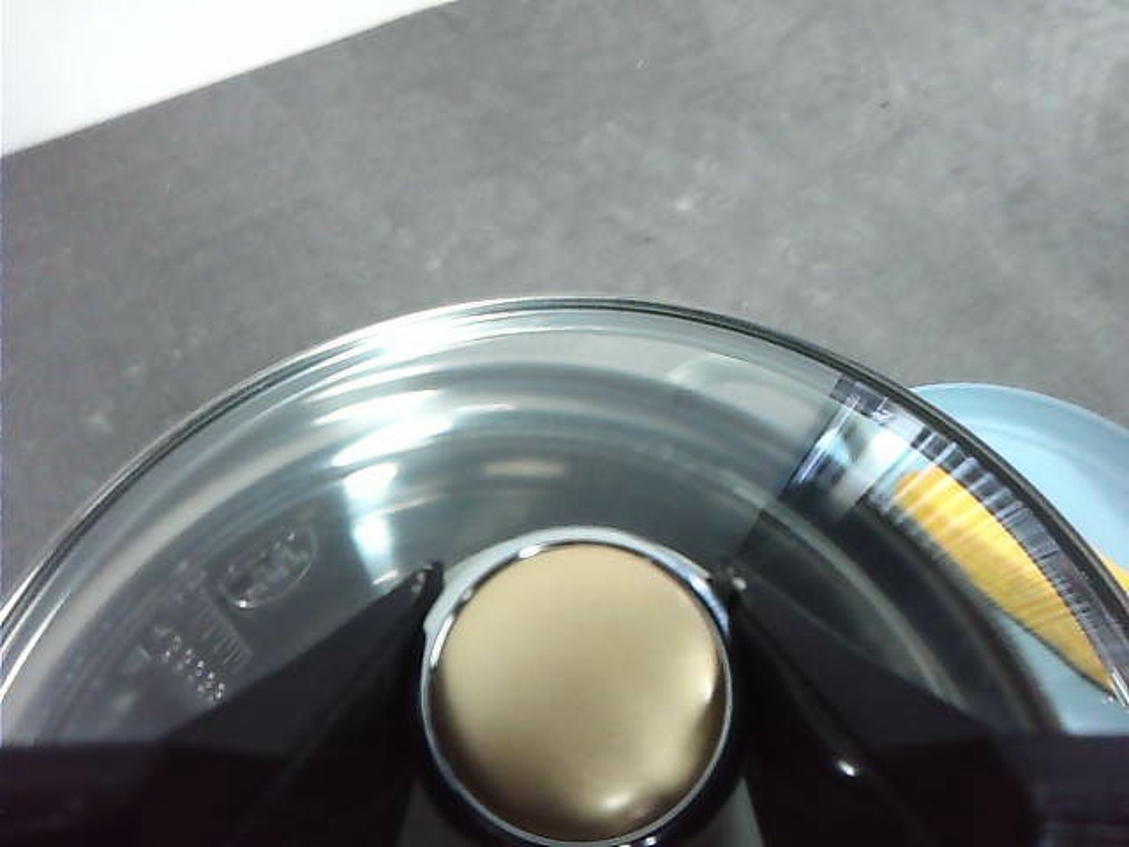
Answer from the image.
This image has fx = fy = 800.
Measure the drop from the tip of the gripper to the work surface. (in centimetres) 19.0
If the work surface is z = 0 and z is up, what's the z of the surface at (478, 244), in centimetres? 0.0
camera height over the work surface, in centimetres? 31.4
